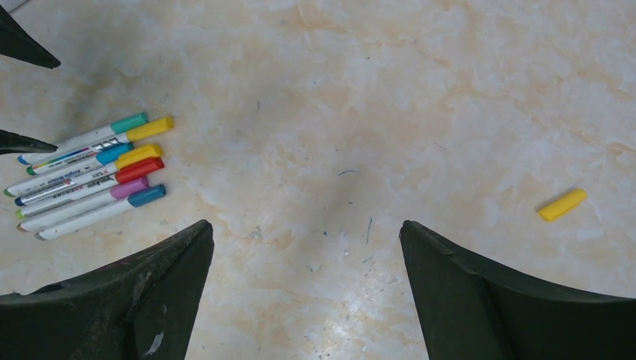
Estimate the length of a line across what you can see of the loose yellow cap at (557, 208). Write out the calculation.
Real size ≈ 4.4 cm
Opposite edges: (542, 217), (585, 192)
Size in the image = √((585 - 542)² + (217 - 192)²) = 50 px
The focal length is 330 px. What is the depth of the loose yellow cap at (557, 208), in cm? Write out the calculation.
Distance = focal length × real size / size in the image = 330 × 4.4 / 50 = 29.0 cm
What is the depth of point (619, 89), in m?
0.29
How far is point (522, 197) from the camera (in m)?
0.29
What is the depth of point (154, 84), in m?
0.31
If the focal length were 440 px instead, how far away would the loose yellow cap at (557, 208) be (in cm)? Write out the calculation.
Distance = focal length × real size / size in the image = 440 × 4.4 / 50 = 38.7 cm
